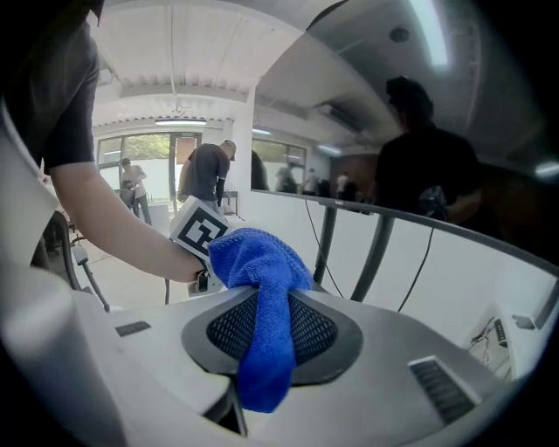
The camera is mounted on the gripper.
Question: How far is the cloth at (262, 306) to point (369, 278), in mm?
Answer: ~424 millimetres

Question: how much further is point (336, 127) than the cloth at (262, 306) from the cam
[mm]
Answer: ~184 millimetres

Question: Please determine how far apart point (336, 127) and point (248, 103) are. [mm]
Answer: ~2719 millimetres

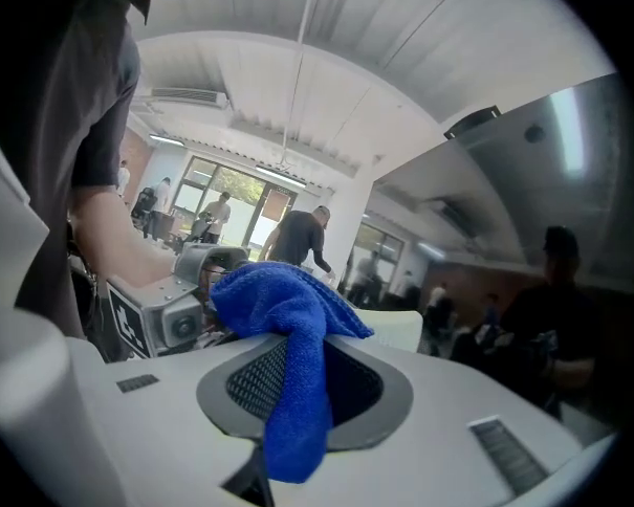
Question: How far is the cloth at (291, 354) to point (372, 120), in mm?
Answer: ~2154 millimetres

Question: how much further is point (343, 203) than the cloth at (291, 354) from the cam
[mm]
Answer: ~2675 millimetres

Question: Please determine how far apart point (309, 137) and point (351, 200) are. [mm]
Answer: ~1191 millimetres

